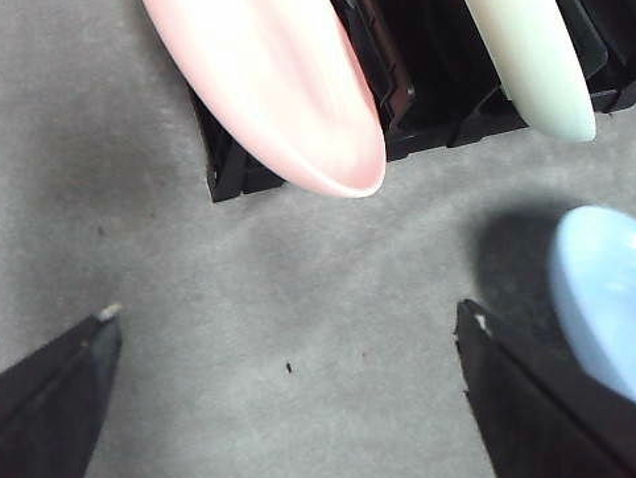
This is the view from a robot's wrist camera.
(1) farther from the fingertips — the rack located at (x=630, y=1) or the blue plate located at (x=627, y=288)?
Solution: The rack.
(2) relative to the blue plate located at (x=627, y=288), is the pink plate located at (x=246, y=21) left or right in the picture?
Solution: Left.
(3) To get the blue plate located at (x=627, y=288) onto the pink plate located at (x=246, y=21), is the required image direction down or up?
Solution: Up.
